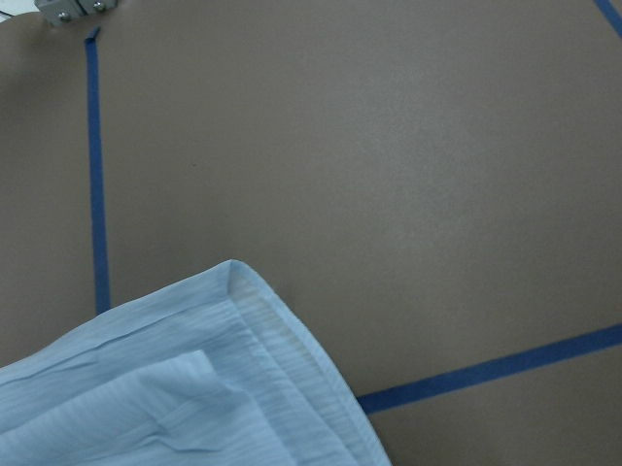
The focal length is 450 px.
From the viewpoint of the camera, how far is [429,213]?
288mm

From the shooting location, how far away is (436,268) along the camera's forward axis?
272mm

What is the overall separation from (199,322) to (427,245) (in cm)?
14.7

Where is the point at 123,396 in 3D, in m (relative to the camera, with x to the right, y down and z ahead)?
(-0.109, 0.096, 0.260)

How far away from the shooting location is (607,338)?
0.797ft

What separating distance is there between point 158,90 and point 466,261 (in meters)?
0.269

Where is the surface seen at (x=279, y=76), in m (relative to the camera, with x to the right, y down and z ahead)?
(-0.026, -0.122, 0.351)

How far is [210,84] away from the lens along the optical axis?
0.357 m

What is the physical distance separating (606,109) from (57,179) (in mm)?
395

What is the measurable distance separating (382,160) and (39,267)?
0.816ft

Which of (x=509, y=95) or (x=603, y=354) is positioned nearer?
(x=603, y=354)

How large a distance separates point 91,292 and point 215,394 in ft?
0.376

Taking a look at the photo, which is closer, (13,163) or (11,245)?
(11,245)

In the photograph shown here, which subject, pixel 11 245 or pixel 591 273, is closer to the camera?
pixel 591 273

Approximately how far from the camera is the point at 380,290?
0.271 m

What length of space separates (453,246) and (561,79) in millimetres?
150

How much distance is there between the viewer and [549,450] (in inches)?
8.89

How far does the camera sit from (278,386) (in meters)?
0.252

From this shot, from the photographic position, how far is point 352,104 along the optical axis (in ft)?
1.085

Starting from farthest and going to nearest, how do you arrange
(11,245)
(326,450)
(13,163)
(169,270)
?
(13,163)
(11,245)
(169,270)
(326,450)

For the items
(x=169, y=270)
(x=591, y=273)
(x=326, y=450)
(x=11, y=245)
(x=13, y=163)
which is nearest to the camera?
(x=326, y=450)

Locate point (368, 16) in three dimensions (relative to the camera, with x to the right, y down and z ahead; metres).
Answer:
(0.046, -0.175, 0.363)

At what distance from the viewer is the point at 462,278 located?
26.8 cm
